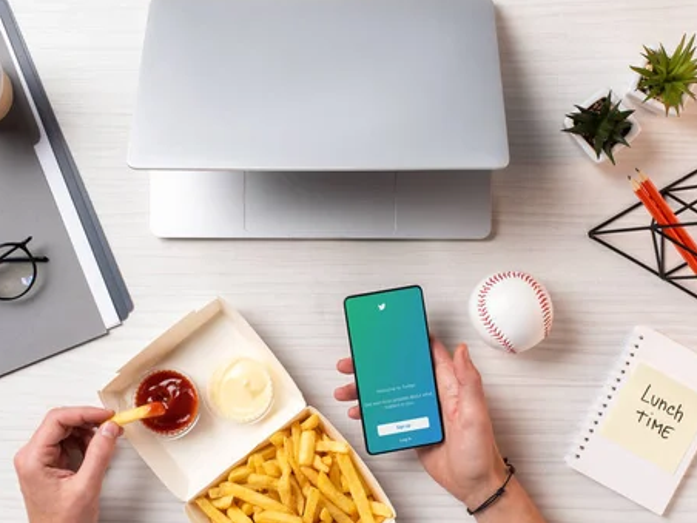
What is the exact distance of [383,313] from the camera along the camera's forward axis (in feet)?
2.59

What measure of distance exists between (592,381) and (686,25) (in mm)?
463

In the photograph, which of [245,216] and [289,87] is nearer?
[289,87]

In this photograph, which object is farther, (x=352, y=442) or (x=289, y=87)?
(x=352, y=442)

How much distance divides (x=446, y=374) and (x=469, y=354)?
51mm

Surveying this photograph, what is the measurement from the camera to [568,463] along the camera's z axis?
2.67ft

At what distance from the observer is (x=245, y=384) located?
2.61ft

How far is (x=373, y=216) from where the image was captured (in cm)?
83

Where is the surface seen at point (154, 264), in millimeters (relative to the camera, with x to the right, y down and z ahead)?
(-243, 4, 837)

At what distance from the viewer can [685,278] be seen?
81 centimetres

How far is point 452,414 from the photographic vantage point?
2.60ft

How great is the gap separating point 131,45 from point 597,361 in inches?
27.8

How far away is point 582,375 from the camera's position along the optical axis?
83 centimetres

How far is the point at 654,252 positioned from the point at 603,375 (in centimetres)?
16

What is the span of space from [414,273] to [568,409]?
0.25 meters

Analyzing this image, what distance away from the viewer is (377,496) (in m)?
0.79

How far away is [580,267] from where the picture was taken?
83 cm

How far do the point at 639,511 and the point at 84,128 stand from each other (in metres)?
0.83

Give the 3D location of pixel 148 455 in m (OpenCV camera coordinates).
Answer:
(-0.23, 0.23, 0.78)

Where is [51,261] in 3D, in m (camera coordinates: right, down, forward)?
(-0.37, 0.00, 0.83)
